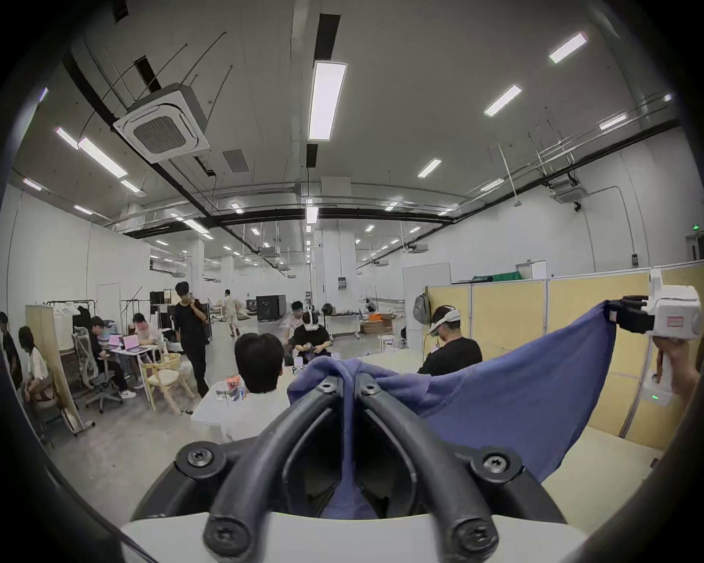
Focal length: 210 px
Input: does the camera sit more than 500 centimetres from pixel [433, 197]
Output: yes
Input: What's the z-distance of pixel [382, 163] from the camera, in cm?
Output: around 577.6 centimetres
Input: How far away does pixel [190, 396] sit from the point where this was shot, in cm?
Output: around 208.6 centimetres
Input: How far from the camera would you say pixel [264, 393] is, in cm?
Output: around 70.0 centimetres
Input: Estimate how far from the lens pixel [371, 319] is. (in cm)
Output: around 656.6 centimetres
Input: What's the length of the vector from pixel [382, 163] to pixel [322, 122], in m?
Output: around 4.461 metres
